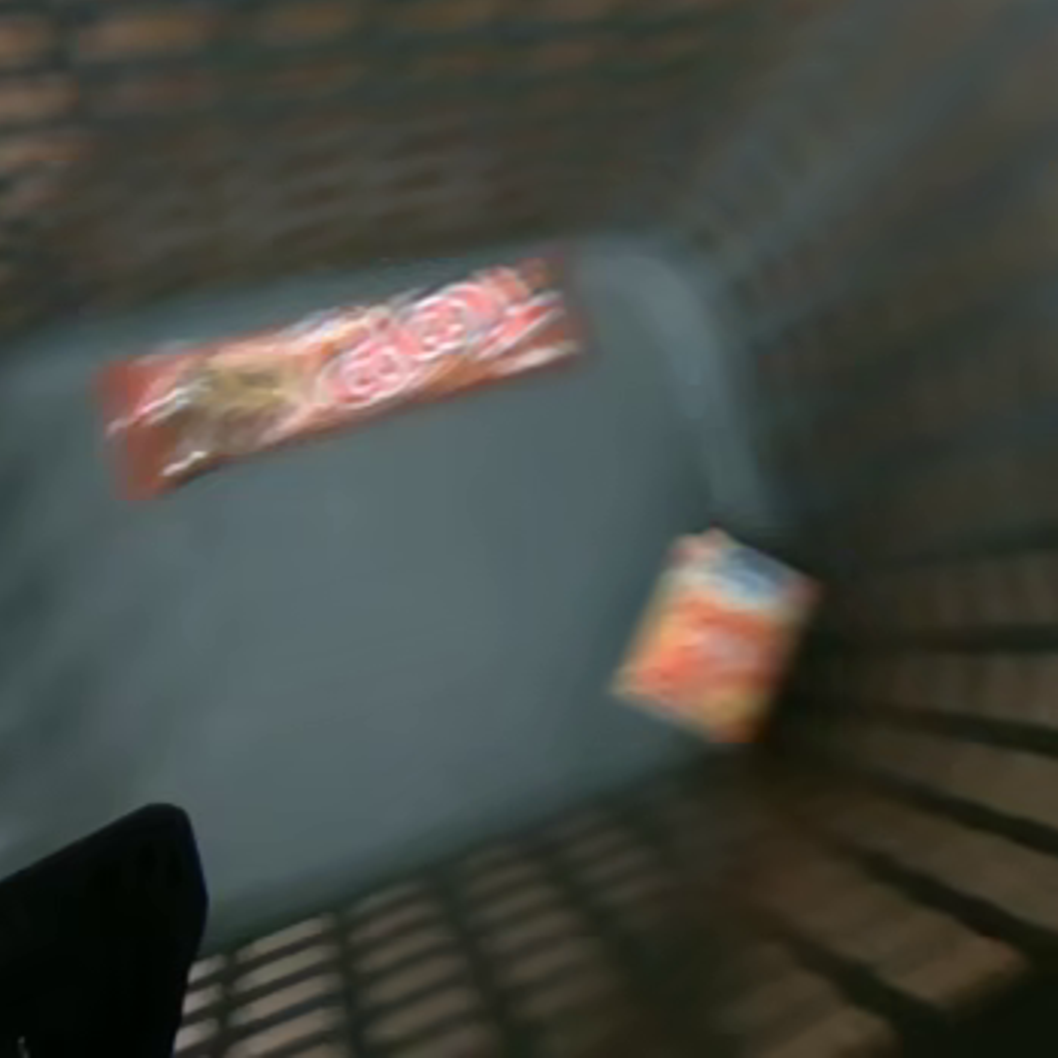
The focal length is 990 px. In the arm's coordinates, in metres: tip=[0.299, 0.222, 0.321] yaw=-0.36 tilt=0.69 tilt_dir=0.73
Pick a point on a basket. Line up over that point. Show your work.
Basket: at (886, 183)
Going straight down, the gripper lands at: (384, 703)
Error right in the picture ≈ 0.144 m
Error up in the picture ≈ 0.176 m
Picture right, in the arm's axes = (cos(yaw), sin(yaw)) = (cos(-0.36), sin(-0.36)) = (0.936, -0.352)
Picture up, in the arm's axes = (-sin(yaw), cos(yaw)) = (0.352, 0.936)
Move = error right × picture right + error up × picture up = 0.144 × (0.936, -0.352) + 0.176 × (0.352, 0.936) = (0.197, 0.114) m
Goal = tip + move = (0.299, 0.222) + (0.197, 0.114) = (0.496, 0.336) m
Length of the move = √(0.197² + 0.114²) = 0.228 m
Already lined up (within 0.02 m)? 0.228 ≥ 0.02, so no
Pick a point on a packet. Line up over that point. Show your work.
Packet: at (207, 404)
Going straight down, the gripper lands at: (384, 703)
Error right in the picture ≈ -0.068 m
Error up in the picture ≈ 0.109 m
Picture right, in the arm's axes = (cos(yaw), sin(yaw)) = (cos(-0.36), sin(-0.36)) = (0.936, -0.352)
Picture up, in the arm's axes = (-sin(yaw), cos(yaw)) = (0.352, 0.936)
Move = error right × picture right + error up × picture up = -0.068 × (0.936, -0.352) + 0.109 × (0.352, 0.936) = (-0.025, 0.126) m
Goal = tip + move = (0.299, 0.222) + (-0.025, 0.126) = (0.274, 0.348) m
Length of the move = √((-0.025)² + 0.126²) = 0.128 m
Already lined up (within 0.02 m)? 0.128 ≥ 0.02, so no
